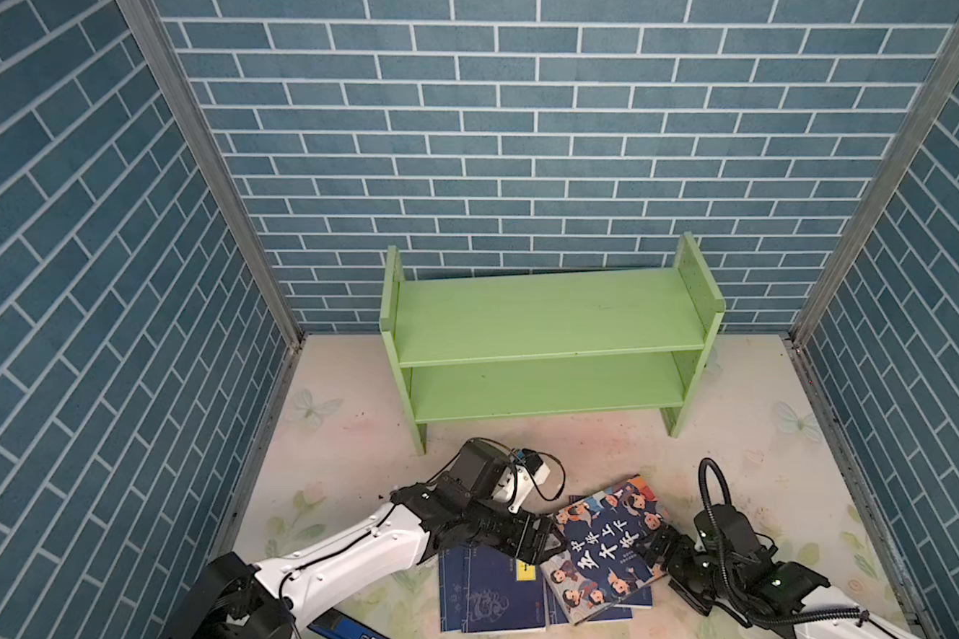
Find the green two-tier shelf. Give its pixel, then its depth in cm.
(475, 348), 82.9 cm
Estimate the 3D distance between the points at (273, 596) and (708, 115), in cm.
93.6
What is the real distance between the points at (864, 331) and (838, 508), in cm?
35.5
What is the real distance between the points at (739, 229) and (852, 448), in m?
0.51
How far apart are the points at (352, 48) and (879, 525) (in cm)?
123.3
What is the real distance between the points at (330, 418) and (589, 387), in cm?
54.0
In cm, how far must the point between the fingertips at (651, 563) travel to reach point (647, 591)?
4.4
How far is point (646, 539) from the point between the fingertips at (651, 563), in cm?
6.5
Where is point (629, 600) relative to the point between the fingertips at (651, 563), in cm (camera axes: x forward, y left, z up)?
-3.6, 4.3, -4.5
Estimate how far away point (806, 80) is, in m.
0.86
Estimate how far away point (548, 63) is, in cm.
83.5
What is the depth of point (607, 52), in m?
0.82
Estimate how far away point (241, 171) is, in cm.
98.4
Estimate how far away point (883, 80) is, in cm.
85.9
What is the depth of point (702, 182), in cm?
100.0
